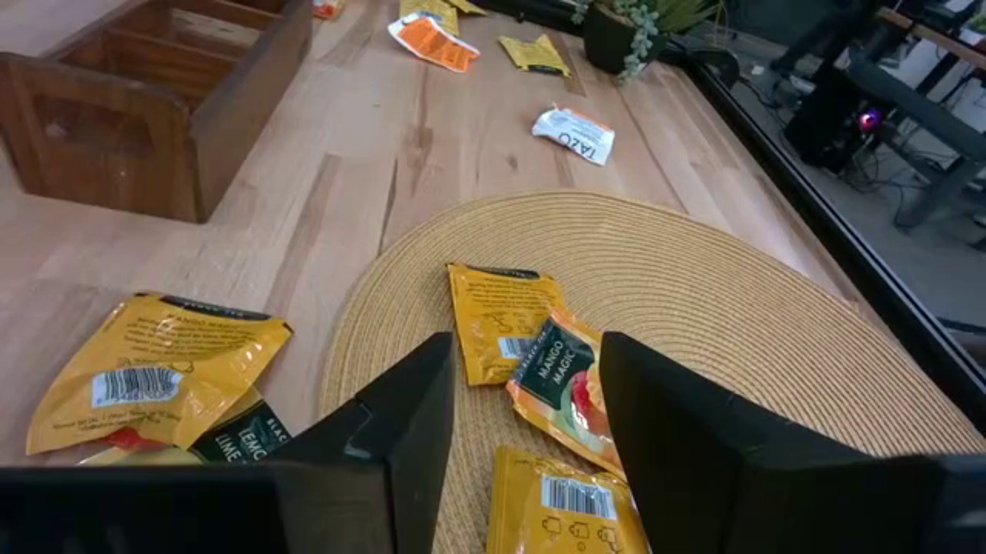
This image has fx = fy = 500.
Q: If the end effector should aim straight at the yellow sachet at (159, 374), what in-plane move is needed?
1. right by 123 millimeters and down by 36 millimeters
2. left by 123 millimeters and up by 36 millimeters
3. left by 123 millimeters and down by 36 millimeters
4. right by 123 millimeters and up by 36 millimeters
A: 3
